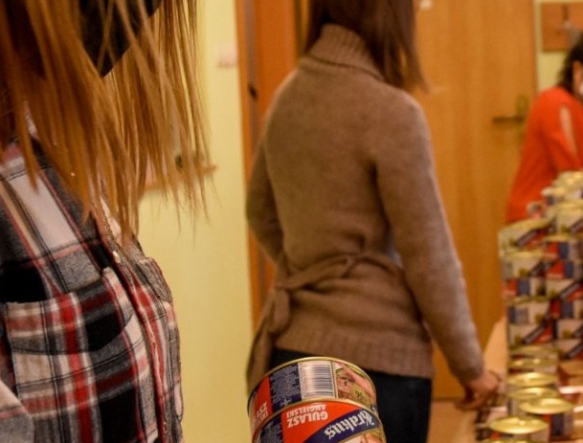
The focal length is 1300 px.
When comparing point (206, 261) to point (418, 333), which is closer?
point (418, 333)

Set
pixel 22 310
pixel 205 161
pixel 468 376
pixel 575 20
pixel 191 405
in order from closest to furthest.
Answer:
pixel 22 310
pixel 205 161
pixel 468 376
pixel 191 405
pixel 575 20

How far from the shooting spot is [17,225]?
2.94 feet

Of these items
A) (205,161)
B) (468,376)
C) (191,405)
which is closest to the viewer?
(205,161)

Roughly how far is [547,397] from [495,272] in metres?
3.57

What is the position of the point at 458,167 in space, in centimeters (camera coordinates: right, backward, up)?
(75, -584, 24)

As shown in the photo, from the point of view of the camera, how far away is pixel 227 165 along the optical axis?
4705 millimetres

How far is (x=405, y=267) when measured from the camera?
254 cm

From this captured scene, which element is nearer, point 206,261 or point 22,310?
point 22,310

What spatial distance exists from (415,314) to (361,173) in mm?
328

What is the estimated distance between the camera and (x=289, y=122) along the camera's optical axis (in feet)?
8.37

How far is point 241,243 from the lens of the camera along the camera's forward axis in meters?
4.90

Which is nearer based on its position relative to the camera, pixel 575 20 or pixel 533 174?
pixel 533 174

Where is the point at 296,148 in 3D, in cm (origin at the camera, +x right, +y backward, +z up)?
(1, -254, 14)

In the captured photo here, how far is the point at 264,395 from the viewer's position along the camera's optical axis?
3.75 feet

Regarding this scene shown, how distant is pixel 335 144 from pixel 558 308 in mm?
730

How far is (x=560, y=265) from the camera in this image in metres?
2.89

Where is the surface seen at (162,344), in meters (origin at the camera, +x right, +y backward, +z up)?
(-0.10, -1.02, -0.09)

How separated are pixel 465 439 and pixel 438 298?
10.8 inches

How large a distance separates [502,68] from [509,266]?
9.57 feet

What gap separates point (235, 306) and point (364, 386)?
3611 mm

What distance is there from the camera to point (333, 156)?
98.4 inches

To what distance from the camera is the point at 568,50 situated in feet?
19.1
